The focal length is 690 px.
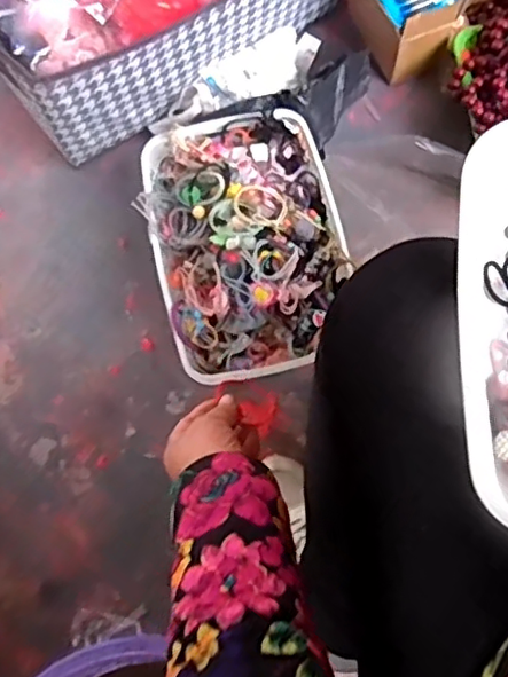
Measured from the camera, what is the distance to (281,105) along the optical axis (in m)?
0.78

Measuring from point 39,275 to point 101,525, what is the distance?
29.9cm

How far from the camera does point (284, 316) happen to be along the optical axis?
0.71 meters

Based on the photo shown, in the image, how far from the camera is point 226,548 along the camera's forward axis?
0.42 meters

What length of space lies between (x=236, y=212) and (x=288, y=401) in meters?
0.23

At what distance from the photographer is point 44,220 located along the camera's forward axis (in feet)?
2.85

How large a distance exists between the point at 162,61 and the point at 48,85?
12.5cm

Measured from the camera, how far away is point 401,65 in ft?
2.87

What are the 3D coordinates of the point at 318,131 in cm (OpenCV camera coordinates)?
(7.8, -24.8, 80.4)

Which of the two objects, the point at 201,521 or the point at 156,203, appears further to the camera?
the point at 156,203

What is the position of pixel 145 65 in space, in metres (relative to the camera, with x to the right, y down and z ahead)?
(-0.117, -0.299, 0.750)

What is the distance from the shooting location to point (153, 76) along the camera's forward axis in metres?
0.77

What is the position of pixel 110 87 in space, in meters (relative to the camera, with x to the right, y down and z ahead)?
(-0.155, -0.276, 0.758)

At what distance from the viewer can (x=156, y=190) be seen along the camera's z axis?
30.81 inches

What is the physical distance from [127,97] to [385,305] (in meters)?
0.45

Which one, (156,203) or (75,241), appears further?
(75,241)

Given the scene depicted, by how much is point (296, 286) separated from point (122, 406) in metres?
0.26

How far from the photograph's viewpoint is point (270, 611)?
38.6cm

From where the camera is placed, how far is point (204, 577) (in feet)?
1.35

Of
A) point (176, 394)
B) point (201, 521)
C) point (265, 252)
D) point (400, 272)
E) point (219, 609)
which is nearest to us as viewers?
point (219, 609)

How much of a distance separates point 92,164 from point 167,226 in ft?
0.59

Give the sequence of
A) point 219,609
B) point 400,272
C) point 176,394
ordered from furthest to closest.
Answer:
point 176,394, point 400,272, point 219,609

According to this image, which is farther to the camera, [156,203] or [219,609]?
[156,203]
